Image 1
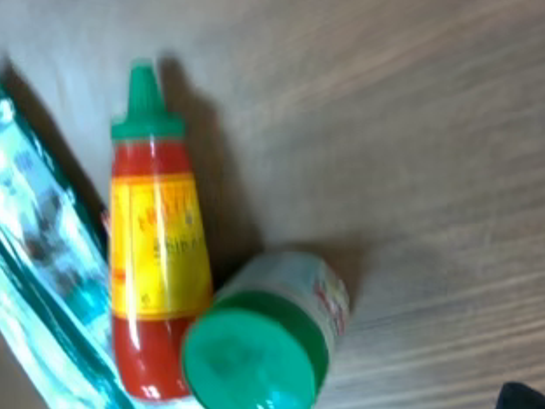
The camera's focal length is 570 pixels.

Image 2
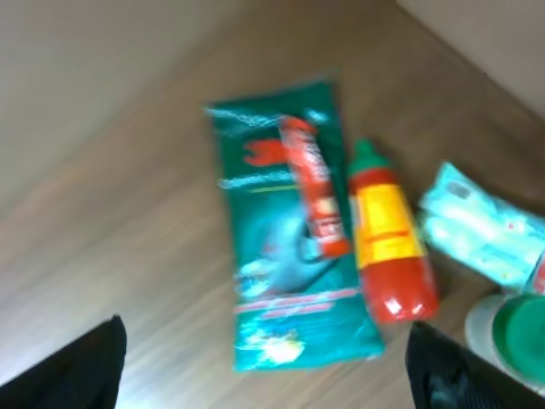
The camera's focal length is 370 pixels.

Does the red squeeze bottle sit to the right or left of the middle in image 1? left
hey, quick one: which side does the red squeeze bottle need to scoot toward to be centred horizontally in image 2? left
